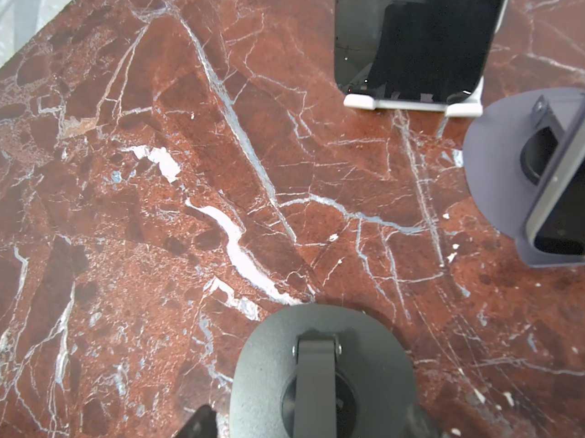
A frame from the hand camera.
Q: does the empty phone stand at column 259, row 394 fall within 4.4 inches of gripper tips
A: Yes
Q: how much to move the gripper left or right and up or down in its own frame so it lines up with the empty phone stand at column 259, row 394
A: 0.8 inches to the left, then 1.2 inches down
